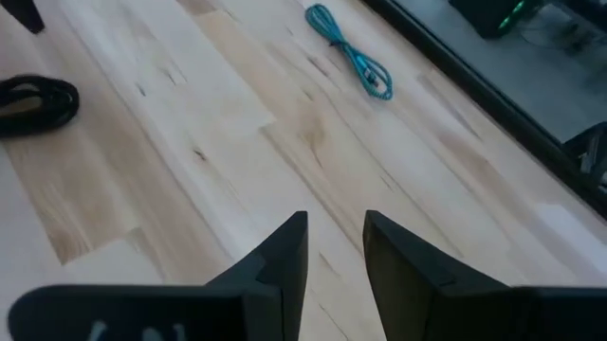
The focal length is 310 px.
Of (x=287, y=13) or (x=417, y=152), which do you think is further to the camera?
(x=287, y=13)

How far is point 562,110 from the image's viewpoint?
74.68 inches

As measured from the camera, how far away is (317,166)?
10.08 inches

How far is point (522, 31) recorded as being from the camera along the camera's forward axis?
2.339 meters

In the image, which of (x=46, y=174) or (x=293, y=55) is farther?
(x=293, y=55)

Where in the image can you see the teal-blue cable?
[350,52]

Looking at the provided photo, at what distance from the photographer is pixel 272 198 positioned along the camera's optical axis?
9.08 inches

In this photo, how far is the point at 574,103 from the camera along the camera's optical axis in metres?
1.973

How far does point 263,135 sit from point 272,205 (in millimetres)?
63

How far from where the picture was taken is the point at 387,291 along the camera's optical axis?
0.082 m

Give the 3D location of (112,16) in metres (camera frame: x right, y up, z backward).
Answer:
(-0.180, 0.145, -0.285)

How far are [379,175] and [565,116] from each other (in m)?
2.231

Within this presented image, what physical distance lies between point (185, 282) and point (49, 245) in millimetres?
80

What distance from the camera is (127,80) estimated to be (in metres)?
0.252

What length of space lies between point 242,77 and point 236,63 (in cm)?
1.8

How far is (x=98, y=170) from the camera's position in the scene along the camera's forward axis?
0.207m

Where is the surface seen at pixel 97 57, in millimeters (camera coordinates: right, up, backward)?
(-175, 96, -256)

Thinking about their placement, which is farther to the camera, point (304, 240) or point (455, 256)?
point (455, 256)
